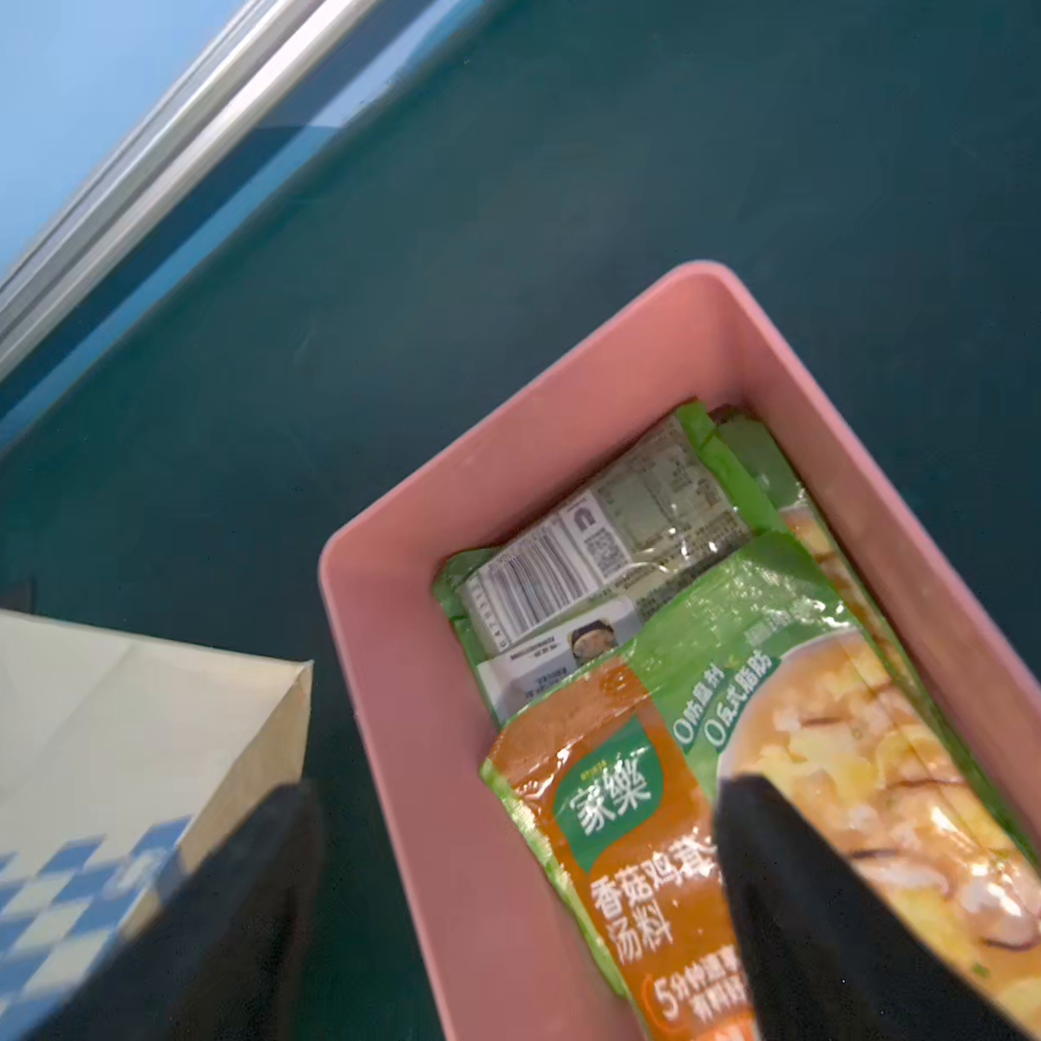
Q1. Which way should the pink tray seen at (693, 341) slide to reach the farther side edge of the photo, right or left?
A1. Left.

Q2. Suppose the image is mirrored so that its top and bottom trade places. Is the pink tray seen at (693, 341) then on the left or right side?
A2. Right.

